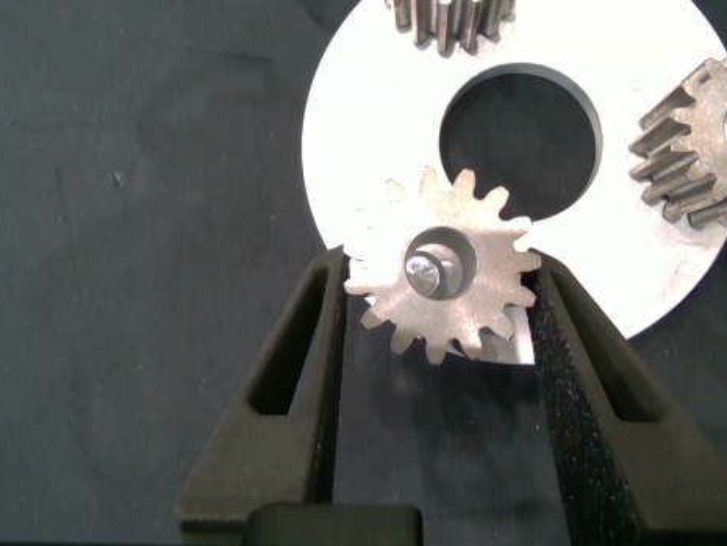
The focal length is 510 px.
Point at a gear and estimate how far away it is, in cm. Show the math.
Pixel: (440, 265)
Edge pixels: (434, 363), (448, 188)
Size in pixels = sqrt((448 - 434)^2 + (363 - 188)^2) = 176 px
True size: about 3.6 cm
Distance = focal length * true size / size in pixels = 510 * 3.6 / 176 = 10.4 cm
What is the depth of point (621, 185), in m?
0.162
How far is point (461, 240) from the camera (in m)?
0.106
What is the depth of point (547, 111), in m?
0.173
